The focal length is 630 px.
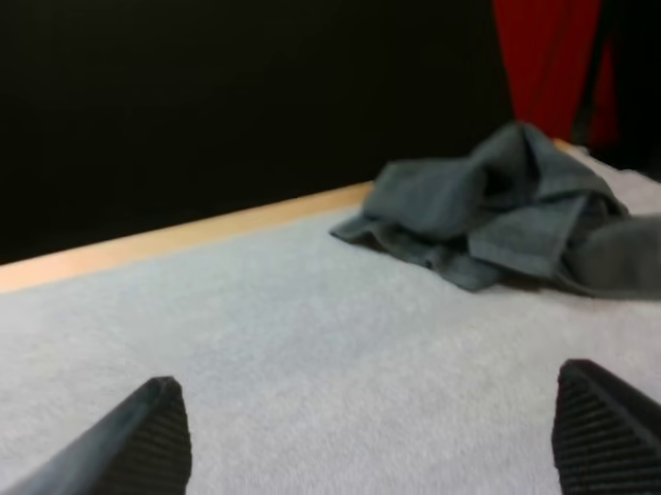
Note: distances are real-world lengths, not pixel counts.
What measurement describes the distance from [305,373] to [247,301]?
0.376ft

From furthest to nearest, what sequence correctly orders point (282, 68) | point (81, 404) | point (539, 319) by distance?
point (282, 68) > point (539, 319) > point (81, 404)

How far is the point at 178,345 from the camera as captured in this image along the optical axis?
1.766ft

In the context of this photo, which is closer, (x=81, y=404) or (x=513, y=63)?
(x=81, y=404)

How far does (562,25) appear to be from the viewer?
1.15 m

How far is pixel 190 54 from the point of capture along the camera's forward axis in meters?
0.98

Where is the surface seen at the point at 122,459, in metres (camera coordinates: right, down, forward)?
(-0.027, 0.025, 0.078)

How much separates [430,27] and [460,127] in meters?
0.19

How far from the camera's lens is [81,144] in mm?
995

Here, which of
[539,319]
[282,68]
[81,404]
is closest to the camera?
[81,404]

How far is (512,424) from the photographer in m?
0.46

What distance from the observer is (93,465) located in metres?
0.07

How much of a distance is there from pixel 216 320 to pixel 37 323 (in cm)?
15.9

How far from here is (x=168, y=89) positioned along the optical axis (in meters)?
0.99

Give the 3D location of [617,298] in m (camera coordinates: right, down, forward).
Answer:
(0.250, 0.036, 0.581)

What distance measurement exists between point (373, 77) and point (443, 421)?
0.74 m

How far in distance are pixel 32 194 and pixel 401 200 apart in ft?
2.11

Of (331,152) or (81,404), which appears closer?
(81,404)

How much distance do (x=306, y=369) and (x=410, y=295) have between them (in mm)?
137

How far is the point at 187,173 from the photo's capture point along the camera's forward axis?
1042 mm

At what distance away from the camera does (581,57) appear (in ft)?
3.89

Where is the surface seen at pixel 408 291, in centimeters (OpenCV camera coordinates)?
(6.2, 3.1, 60.1)

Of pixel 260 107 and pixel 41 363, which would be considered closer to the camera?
pixel 41 363
